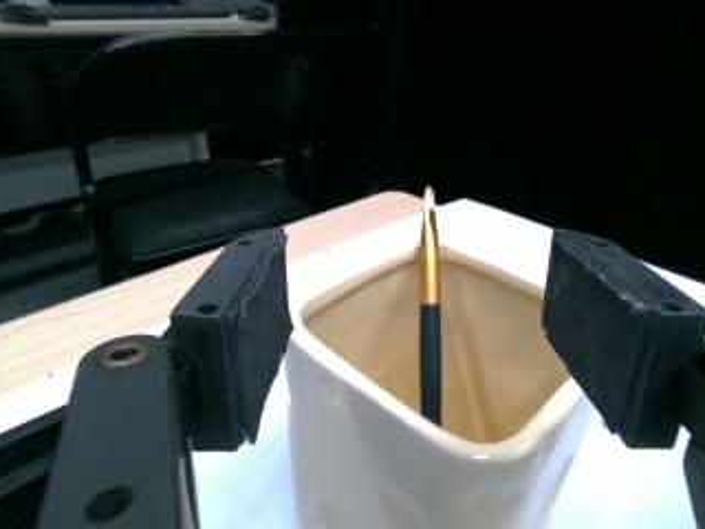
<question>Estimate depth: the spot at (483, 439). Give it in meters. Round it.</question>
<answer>0.20 m</answer>
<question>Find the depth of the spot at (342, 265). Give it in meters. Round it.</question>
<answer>0.38 m</answer>
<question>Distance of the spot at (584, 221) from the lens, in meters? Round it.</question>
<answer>1.07 m</answer>
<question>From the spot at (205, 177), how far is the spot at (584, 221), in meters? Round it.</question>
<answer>0.89 m</answer>
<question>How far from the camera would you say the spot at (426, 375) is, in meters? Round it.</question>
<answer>0.17 m</answer>
